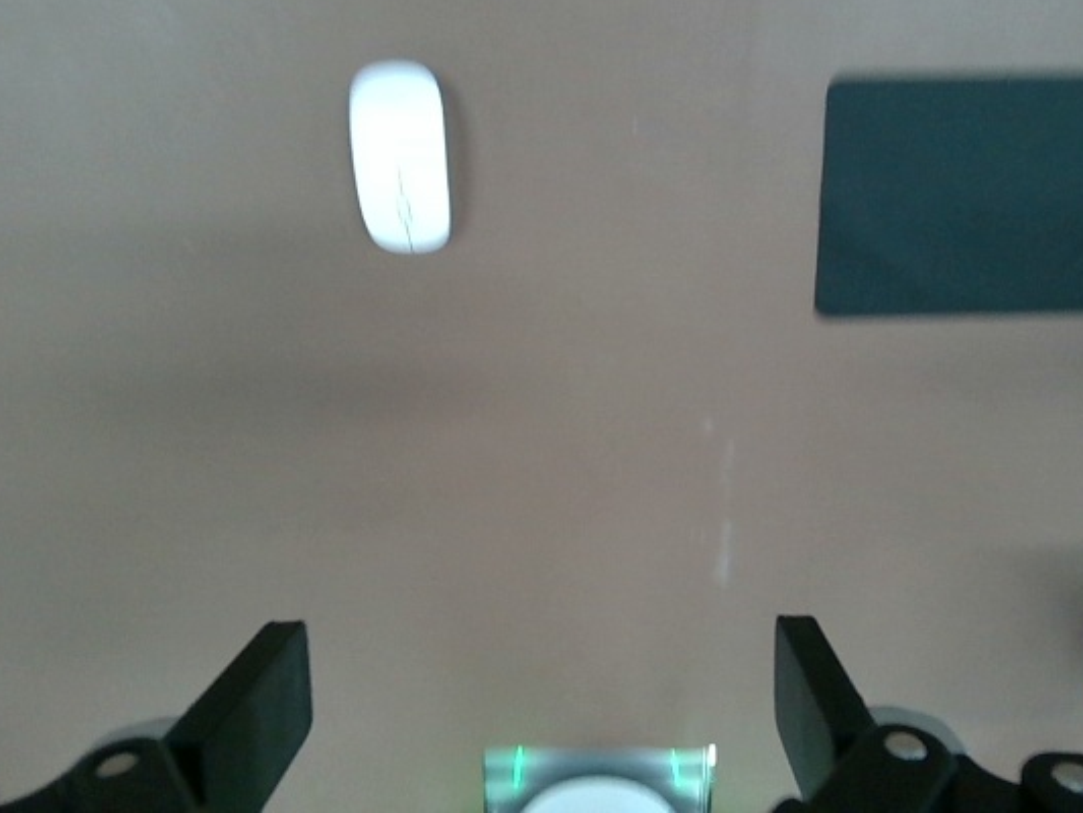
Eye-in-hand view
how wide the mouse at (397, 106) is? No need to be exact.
0.06 m
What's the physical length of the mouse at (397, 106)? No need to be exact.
0.12 m
